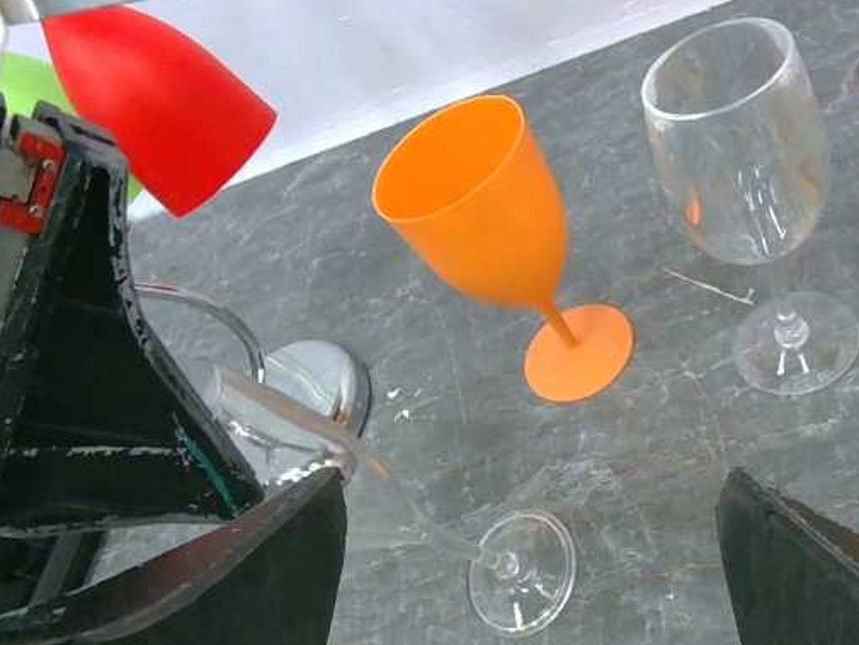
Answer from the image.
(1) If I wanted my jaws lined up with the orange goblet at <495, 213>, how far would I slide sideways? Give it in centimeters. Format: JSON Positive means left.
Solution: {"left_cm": 1.8}
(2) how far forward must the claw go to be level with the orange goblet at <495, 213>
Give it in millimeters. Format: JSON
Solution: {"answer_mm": 196}
